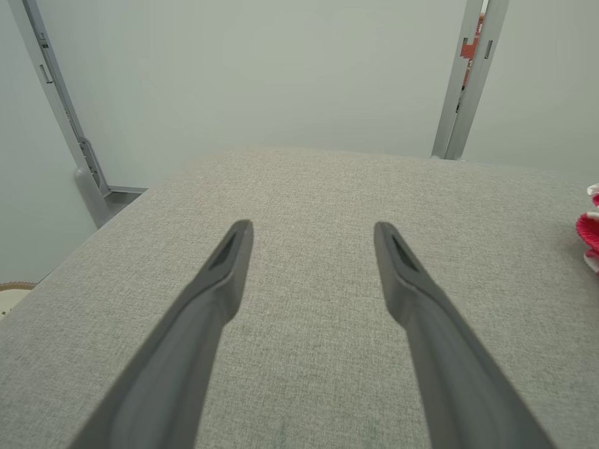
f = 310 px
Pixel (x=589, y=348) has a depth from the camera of 190 mm.
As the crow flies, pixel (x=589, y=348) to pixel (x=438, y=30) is 629 mm.
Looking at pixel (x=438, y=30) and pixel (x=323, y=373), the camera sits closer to pixel (x=323, y=373).
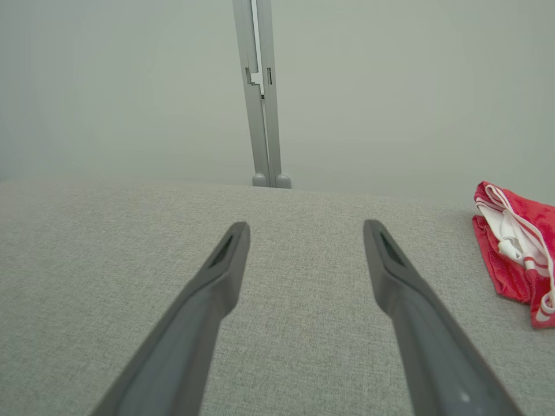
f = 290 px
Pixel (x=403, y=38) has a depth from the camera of 541 mm.
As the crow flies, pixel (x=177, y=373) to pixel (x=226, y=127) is 726 mm.
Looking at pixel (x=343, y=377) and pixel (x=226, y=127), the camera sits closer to pixel (x=343, y=377).
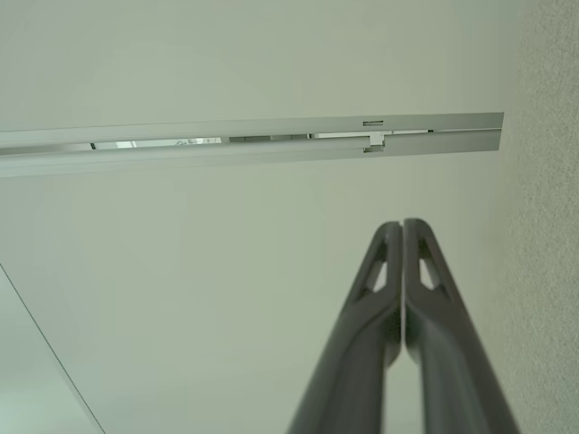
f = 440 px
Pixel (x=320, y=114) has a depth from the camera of 751 mm.
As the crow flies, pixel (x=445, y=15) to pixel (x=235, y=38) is 323 mm.
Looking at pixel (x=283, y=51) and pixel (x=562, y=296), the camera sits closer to pixel (x=562, y=296).
